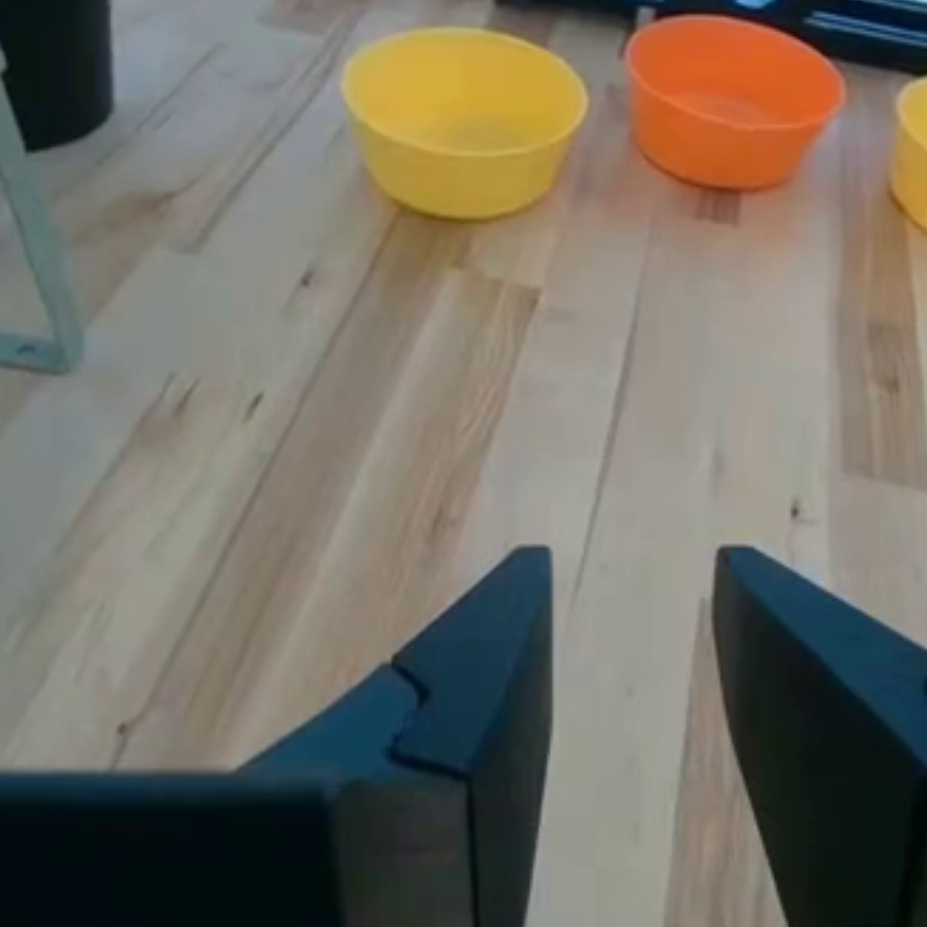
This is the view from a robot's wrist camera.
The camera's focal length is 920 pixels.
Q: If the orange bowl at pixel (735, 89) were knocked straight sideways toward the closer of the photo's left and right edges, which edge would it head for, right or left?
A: right
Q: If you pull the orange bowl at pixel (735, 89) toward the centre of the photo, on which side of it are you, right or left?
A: left
